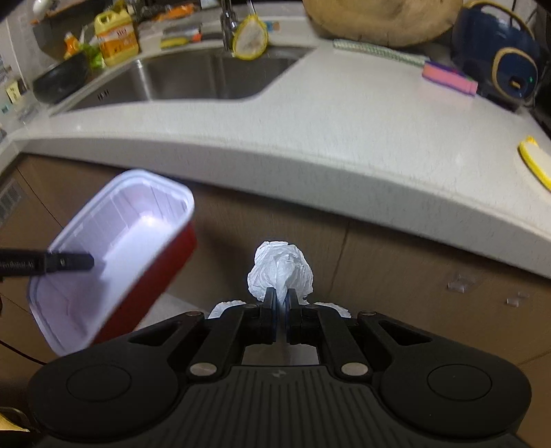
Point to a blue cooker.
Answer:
[496, 51]

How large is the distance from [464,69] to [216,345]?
0.599 metres

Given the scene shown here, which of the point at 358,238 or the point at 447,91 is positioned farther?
the point at 447,91

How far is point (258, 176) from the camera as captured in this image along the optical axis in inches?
9.25

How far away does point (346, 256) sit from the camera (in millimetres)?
294

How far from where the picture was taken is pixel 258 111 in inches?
10.10

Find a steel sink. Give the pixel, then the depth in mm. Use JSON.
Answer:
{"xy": [193, 79], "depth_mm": 665}

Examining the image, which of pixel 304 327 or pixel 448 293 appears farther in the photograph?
pixel 448 293

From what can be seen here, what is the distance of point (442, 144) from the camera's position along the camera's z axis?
22.0cm

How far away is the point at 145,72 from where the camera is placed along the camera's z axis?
26.50 inches

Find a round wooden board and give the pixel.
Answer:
(378, 17)

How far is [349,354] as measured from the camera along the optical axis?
0.061 meters

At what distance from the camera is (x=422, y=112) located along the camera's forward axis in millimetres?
264

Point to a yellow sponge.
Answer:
[535,161]

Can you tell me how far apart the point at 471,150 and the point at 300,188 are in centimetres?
20.2

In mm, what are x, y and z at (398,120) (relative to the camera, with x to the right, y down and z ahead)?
(134, -125, 247)

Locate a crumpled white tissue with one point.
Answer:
(281, 272)

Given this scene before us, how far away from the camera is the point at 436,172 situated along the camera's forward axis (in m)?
0.192

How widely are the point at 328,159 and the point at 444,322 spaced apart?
0.319 meters

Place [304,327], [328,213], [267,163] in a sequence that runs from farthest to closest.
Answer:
[328,213] → [267,163] → [304,327]

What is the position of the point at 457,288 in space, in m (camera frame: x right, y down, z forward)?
(0.226, 0.072, 0.263)

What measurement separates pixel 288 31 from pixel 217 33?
21.8 cm

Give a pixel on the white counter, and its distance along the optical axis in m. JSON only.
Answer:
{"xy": [344, 131], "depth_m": 0.229}
